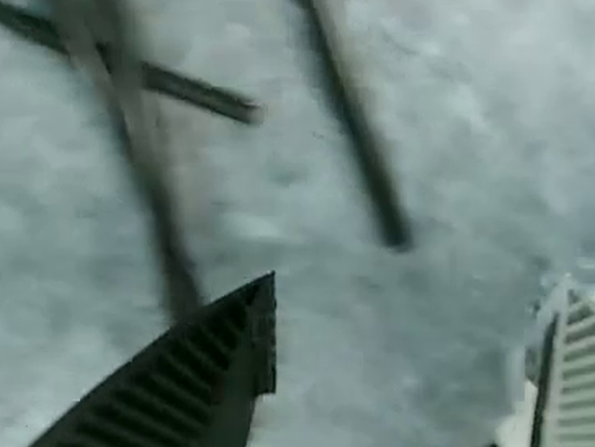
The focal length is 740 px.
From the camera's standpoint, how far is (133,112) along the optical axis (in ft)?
0.414

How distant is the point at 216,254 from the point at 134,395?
0.145 feet

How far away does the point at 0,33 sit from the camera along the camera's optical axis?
0.124 metres

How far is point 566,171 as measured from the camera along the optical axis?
128 millimetres

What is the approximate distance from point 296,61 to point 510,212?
0.047m

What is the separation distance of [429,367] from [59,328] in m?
0.073

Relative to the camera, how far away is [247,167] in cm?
13.1

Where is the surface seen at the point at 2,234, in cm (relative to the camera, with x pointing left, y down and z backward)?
(5.5, 0.2, -14.0)

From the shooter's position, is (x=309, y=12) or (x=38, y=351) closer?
(x=309, y=12)

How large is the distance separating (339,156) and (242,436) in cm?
4.9

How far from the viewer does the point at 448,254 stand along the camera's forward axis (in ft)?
0.448

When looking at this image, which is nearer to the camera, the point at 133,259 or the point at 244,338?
the point at 244,338

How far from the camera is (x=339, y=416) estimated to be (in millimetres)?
154

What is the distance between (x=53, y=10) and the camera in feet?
0.398

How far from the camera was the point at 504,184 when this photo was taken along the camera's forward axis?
130mm

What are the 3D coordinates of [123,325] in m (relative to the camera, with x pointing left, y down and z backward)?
(0.034, 0.020, -0.147)

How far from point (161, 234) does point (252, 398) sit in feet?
0.115

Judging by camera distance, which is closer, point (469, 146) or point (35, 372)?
point (469, 146)

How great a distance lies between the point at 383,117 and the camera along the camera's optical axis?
126mm

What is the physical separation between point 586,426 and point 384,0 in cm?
6.9

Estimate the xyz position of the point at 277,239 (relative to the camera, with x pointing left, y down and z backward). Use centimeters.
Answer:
(0.4, 0.3, -13.7)
